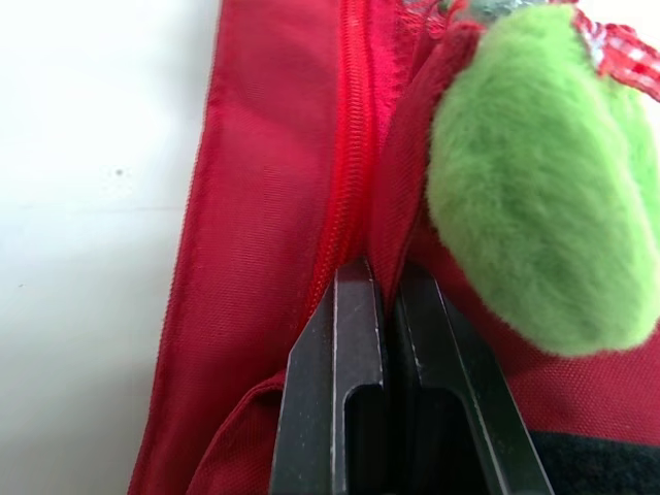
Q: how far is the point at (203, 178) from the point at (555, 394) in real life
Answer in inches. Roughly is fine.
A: 4
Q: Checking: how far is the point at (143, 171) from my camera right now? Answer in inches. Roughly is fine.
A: 5
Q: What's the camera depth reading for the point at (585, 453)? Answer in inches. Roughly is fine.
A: 3
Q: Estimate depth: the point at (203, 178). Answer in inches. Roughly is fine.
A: 4
